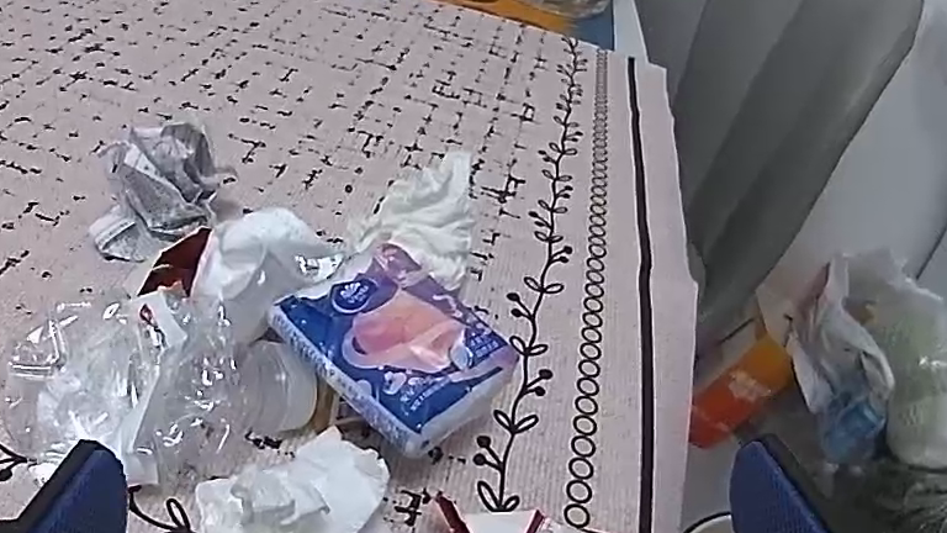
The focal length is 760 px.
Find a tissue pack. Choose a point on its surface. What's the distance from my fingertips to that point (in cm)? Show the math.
Where the fingertips would meet: pixel (423, 430), depth ≈ 13.1 cm
Tissue pack: pixel (395, 341), depth ≈ 24.5 cm
Ahead = object depth − fingertip depth = 24.5 − 13.1 = 11.4 cm
Right of the fingertips ≈ -0.9 cm
Down from the fingertips ≈ 0.0 cm
Straight-line distance = √(ahead² + right² + down²) = √(11.4² + (-0.9)² + 0.0²) = 11.4 cm
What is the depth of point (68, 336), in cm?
24.5
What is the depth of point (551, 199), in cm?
44.7
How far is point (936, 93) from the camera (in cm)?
106.5
